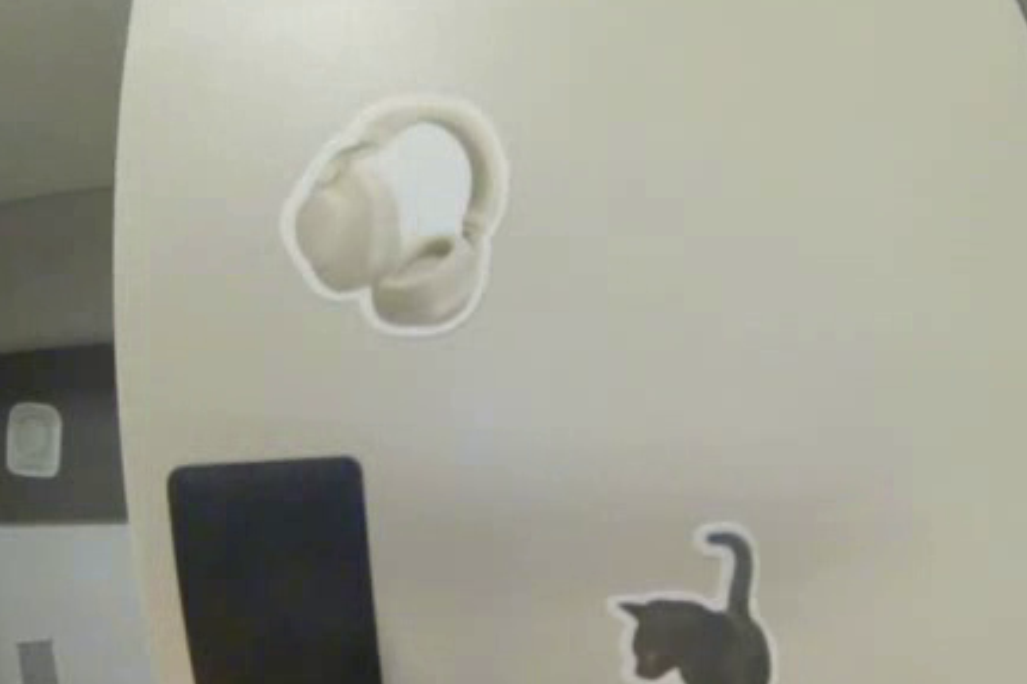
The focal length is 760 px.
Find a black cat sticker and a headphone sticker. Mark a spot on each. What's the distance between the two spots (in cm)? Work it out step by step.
Black cat sticker: at (694, 637), depth ≈ 13.8 cm
Headphone sticker: at (387, 260), depth ≈ 13.0 cm
Difference in the image plane ≈ 9.8 cm
Depth difference = 13.8 - 13.0 = 0.8 cm
Total distance = √(difference in the image plane² + depth difference²) = √(9.8² + 0.8²) = 9.8 cm
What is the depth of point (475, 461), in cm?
13.2
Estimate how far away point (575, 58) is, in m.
0.133
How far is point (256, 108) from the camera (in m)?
0.128
